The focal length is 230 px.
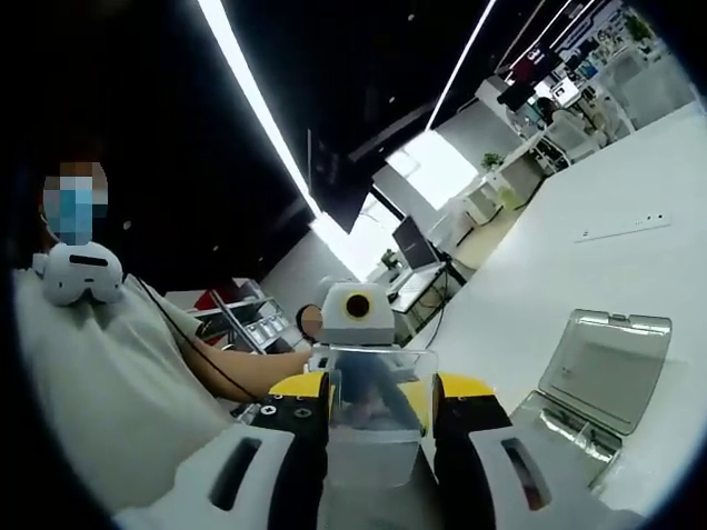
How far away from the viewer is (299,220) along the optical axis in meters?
4.27

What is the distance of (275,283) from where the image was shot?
14.511 ft

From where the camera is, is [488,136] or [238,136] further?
[488,136]

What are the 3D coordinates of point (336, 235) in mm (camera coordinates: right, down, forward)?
(-323, -561, 4360)

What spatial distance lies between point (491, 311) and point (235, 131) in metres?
2.60

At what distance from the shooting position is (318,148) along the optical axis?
83.6 cm

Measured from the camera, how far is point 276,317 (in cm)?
300.0

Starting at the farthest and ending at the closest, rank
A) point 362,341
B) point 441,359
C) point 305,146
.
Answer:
point 305,146
point 441,359
point 362,341

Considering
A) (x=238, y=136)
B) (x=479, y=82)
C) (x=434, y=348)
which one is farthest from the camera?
(x=479, y=82)

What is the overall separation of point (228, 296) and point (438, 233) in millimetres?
2724

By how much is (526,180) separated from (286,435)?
14.476 feet

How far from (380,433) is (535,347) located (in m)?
0.37

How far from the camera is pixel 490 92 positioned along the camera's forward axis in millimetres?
3608

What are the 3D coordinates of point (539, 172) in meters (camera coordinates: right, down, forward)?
(3.280, -1.695, 2.962)

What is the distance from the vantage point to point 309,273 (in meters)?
4.36

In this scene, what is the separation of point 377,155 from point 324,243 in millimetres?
2107

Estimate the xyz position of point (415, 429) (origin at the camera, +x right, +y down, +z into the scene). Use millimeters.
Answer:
(31, 89, 100)

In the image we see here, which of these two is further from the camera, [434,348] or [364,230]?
[364,230]

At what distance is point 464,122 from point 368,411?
242.49 inches

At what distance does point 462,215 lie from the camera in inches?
175.41

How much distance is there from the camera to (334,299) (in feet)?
0.75

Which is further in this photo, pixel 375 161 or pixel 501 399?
pixel 375 161

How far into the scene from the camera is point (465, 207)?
14.180 feet
